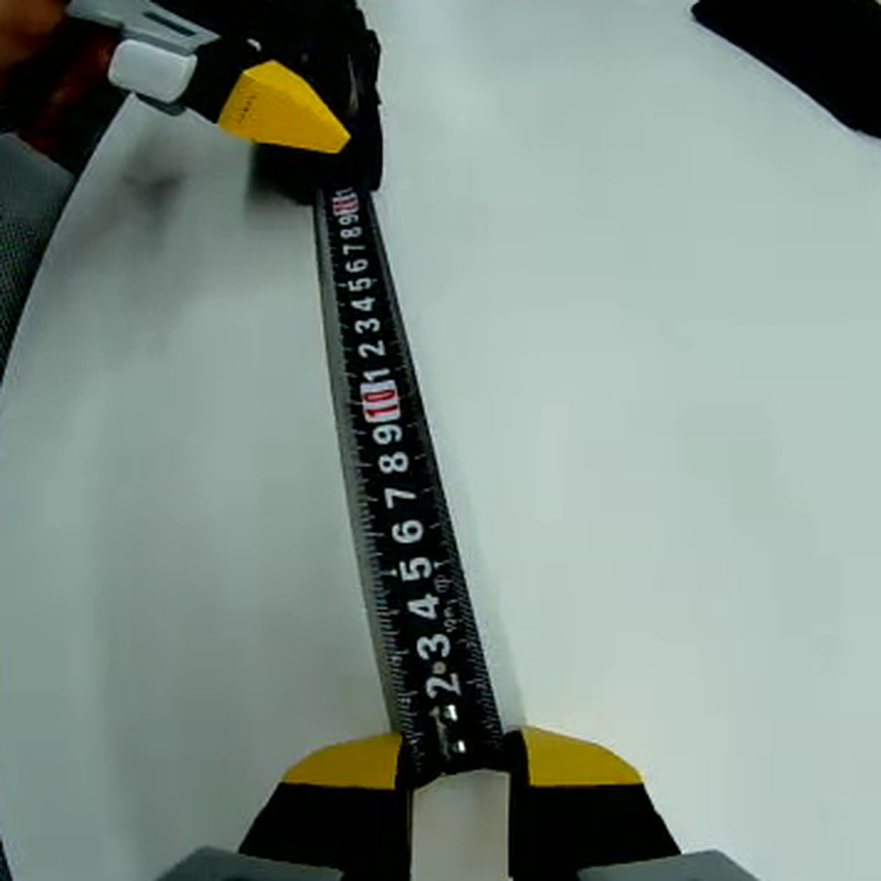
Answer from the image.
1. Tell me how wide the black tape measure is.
roughly 23 millimetres
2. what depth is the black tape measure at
roughly 119 millimetres
